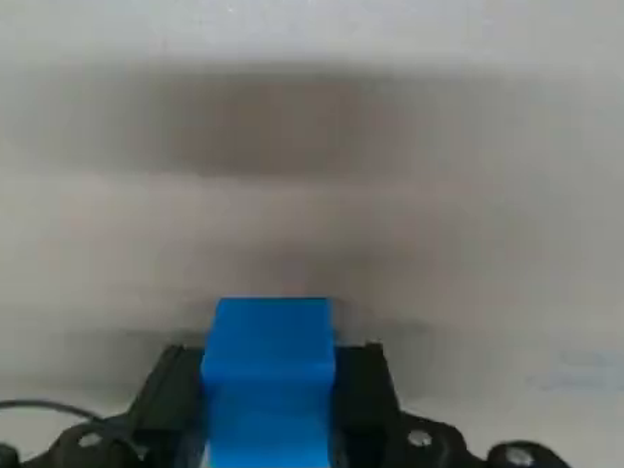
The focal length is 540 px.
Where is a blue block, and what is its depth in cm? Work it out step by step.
Position in the image: (269, 360)
Opposite edges: (204, 383), (332, 383)
Span in the image = 332 - 204 = 128 px
Physical span ≈ 2.9 cm
Depth = focal length * physical span / span in the image = 540 * 2.9 / 128 = 12.2 cm
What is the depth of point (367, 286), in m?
0.17
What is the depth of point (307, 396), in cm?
12.4
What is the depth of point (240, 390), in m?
0.12
